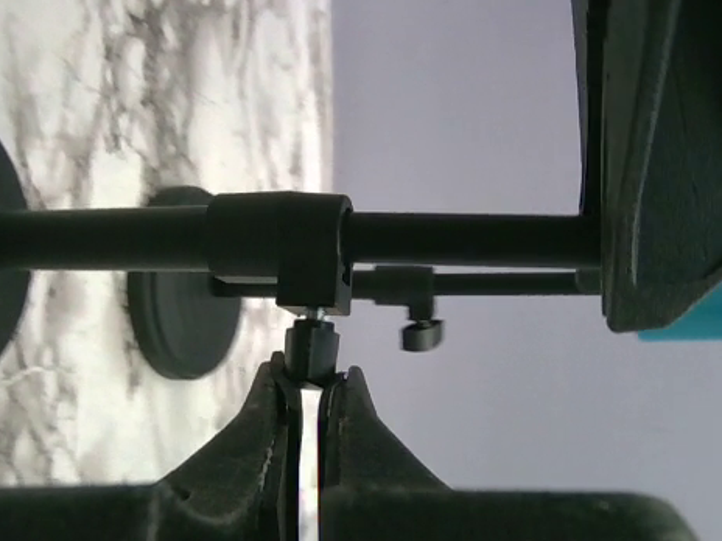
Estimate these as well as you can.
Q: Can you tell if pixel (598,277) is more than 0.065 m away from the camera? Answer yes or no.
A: yes
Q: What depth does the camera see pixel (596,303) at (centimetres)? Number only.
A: 60.3
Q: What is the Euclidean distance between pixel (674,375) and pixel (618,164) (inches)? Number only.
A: 21.6
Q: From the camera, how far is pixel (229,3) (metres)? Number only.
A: 0.424
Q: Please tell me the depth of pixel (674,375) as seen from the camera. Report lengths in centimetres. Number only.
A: 58.2
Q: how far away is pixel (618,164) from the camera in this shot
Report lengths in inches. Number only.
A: 4.3
